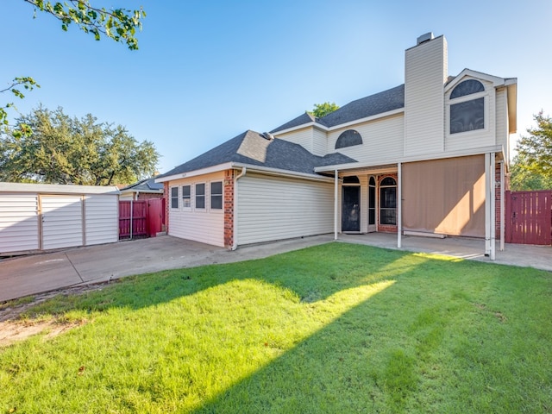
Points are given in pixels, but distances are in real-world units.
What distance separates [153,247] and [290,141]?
9626 mm

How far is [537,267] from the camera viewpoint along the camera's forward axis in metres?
5.57

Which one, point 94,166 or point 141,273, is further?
point 94,166

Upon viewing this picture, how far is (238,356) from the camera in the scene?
241 cm

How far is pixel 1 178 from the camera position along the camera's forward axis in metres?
17.9

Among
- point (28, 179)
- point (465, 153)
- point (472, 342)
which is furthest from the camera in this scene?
point (28, 179)

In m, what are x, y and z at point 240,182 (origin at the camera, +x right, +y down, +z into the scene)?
(-1.21, -0.83, 8.03)

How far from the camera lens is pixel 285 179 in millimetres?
9438

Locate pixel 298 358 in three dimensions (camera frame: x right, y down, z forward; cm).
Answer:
(23, 155, 242)

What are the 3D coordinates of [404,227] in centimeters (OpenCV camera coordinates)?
(427, 68, 790)

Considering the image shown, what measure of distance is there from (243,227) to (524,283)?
694 centimetres

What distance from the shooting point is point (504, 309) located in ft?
11.4

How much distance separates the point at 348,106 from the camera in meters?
15.2

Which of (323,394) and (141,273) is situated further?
(141,273)

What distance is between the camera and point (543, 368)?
229 centimetres

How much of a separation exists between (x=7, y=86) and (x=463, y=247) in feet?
38.9

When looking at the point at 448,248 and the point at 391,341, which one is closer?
the point at 391,341

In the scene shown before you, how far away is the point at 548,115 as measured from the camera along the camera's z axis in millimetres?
14703

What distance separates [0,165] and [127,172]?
8.03 m

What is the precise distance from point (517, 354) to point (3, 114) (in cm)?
676

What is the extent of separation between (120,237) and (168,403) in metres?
11.3

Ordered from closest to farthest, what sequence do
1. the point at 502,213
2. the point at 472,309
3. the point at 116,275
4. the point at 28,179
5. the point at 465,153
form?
the point at 472,309 < the point at 116,275 < the point at 465,153 < the point at 502,213 < the point at 28,179

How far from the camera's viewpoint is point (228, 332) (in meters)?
2.87
